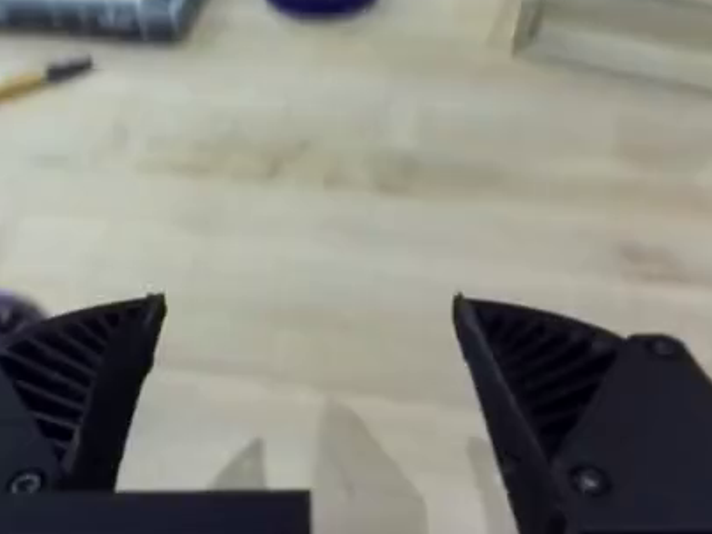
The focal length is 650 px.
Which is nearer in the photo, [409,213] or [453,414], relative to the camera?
[453,414]

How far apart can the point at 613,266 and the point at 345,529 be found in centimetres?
20.8

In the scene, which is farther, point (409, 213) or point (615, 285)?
point (409, 213)

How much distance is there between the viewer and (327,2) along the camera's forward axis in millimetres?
506

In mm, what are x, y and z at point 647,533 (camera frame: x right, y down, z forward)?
(44, 40, 103)

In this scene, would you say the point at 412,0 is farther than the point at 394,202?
Yes

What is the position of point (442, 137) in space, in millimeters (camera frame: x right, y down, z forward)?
(57, -87, 435)

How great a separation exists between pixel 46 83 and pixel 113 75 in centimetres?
4.9

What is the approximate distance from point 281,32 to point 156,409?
324mm

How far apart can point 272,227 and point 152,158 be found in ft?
0.337

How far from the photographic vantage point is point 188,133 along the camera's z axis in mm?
431

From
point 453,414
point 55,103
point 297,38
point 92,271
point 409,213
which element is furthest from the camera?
point 297,38

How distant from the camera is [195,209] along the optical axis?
1.279ft

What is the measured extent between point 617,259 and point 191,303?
239 millimetres

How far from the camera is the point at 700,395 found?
13.0 centimetres

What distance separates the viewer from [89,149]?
0.419 m

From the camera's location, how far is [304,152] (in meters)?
0.422

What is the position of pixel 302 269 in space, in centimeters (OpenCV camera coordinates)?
(-3.0, 0.1, 36.4)

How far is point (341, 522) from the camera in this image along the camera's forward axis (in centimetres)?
28.4

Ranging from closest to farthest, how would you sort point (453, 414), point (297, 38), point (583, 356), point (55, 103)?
point (583, 356), point (453, 414), point (55, 103), point (297, 38)

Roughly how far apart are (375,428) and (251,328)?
8.4cm

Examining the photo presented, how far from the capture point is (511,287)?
36.3 centimetres

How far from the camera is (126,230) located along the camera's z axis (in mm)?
377
